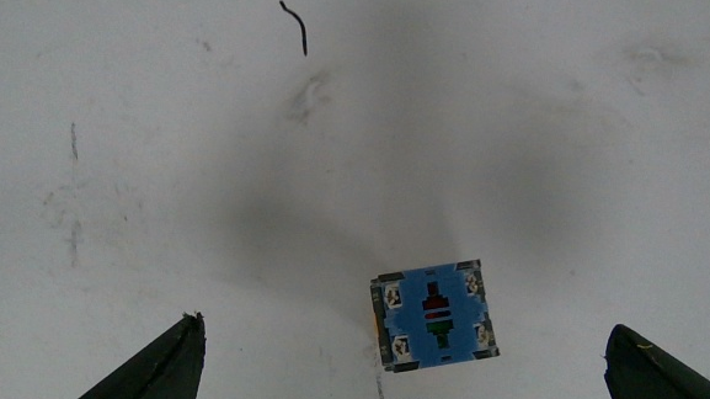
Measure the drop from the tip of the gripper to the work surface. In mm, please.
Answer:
about 120 mm
